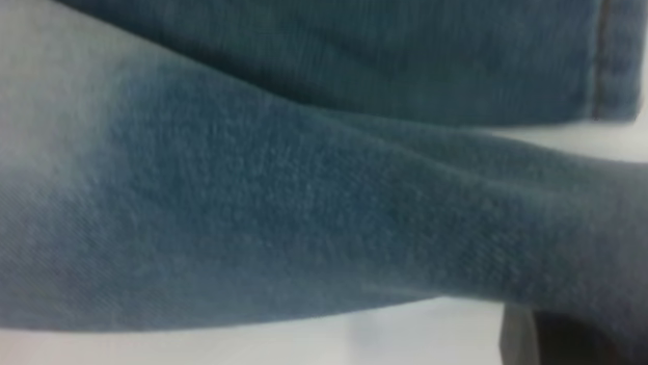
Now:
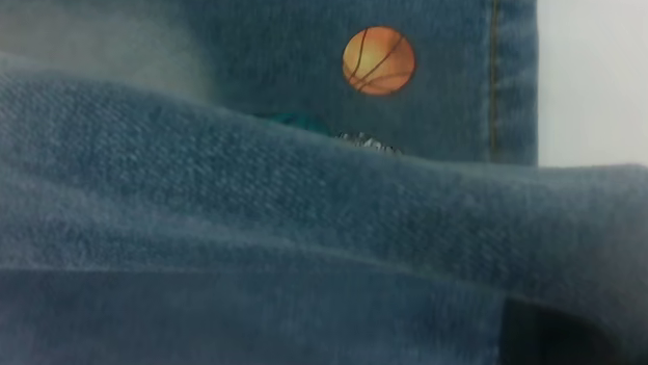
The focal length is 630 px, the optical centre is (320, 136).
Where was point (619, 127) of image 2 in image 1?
out of view
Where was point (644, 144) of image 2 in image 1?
out of view
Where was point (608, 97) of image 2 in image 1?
out of view
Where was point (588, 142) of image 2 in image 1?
out of view
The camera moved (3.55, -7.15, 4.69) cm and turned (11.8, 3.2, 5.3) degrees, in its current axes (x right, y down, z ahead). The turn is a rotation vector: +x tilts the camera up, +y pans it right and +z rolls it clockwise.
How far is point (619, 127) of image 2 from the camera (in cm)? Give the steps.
In image 1: out of view, so can't triangulate
Depth: about 25.2 cm
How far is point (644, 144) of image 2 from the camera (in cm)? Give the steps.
In image 1: out of view, so can't triangulate
Depth: about 25.0 cm
